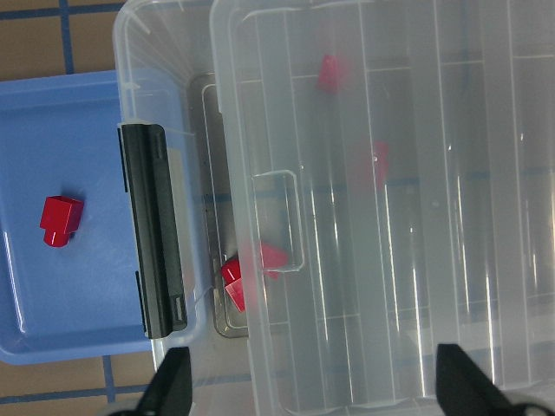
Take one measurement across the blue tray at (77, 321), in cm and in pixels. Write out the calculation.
True size ≈ 32.7 cm
Edges: (44, 78), (74, 358)
Size in the image = sqrt((74 - 44)^2 + (358 - 78)^2) = 282 px
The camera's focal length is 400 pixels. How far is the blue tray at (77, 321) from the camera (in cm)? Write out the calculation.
Depth = focal length * true size / size in the image = 400 * 32.7 / 282 = 46.4 cm
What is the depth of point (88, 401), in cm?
50.8
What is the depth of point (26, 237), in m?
0.485
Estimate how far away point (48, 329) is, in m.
0.495
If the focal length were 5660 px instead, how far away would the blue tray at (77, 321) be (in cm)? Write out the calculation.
Depth = focal length * true size / size in the image = 5660 * 32.7 / 282 = 656.3 cm
